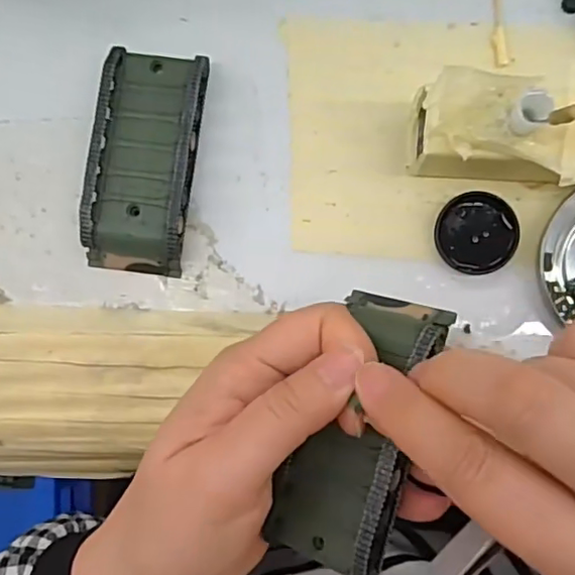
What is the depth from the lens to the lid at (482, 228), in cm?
26.6
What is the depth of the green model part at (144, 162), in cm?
26.7
